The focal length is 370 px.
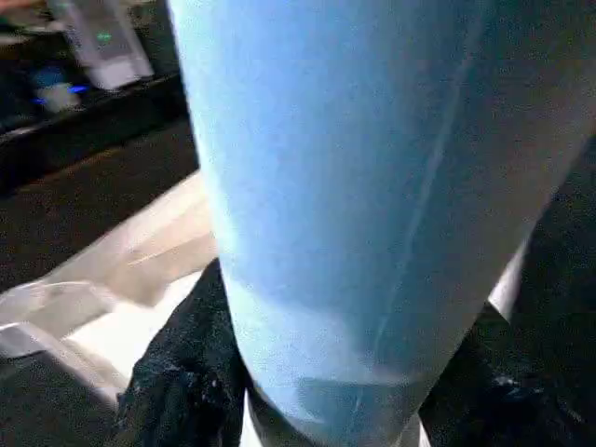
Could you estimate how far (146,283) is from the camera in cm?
30.8

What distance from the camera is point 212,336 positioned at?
7.0 cm

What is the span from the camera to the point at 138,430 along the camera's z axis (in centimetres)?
5.6

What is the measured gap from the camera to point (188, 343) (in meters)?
0.068

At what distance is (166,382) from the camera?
61 mm

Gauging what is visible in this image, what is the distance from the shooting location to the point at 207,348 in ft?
0.222

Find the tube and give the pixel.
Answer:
(372, 186)

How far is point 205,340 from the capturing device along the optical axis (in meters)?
0.069
